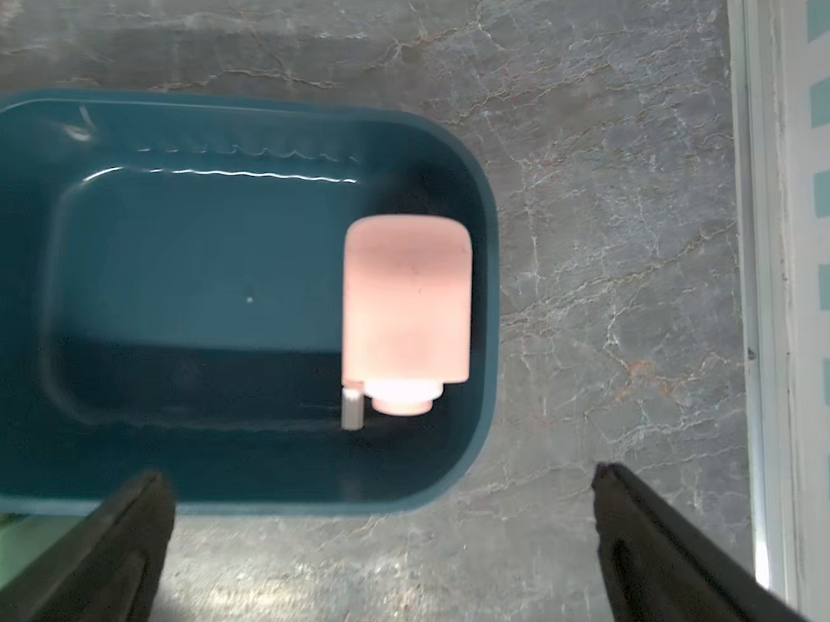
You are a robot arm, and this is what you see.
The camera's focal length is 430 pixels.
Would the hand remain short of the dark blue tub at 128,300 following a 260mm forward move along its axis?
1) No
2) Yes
1
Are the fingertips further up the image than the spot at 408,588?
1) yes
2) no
1
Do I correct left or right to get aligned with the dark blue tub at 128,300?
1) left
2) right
1
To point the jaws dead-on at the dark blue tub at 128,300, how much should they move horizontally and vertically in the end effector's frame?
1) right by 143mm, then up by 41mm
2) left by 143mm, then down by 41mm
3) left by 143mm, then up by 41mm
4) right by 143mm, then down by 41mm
2
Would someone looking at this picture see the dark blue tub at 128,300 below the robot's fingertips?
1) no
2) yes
1
